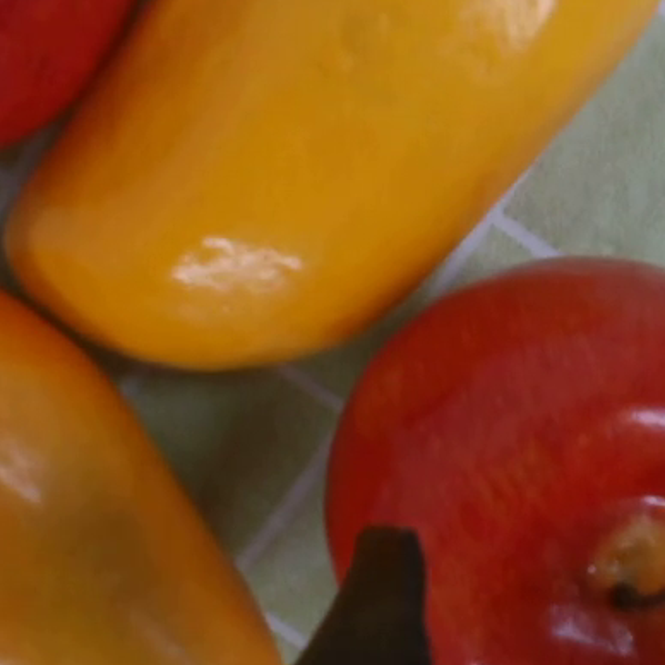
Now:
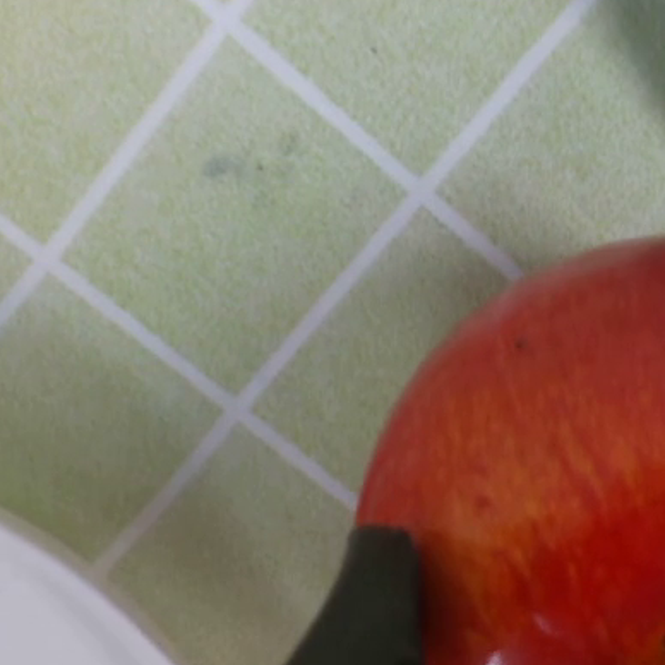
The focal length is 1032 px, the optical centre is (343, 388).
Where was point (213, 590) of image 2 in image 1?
out of view
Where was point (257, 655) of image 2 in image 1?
out of view
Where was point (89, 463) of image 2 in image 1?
out of view
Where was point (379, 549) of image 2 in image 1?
on the gripper
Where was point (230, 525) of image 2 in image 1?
out of view
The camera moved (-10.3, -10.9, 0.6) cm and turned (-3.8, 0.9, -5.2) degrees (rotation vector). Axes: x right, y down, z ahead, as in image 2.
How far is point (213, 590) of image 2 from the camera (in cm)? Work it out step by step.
Same point in image 1: out of view, so can't triangulate
Estimated depth ≈ 19.1 cm
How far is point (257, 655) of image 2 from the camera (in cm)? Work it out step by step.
Same point in image 1: out of view, so can't triangulate
Estimated depth ≈ 19.4 cm
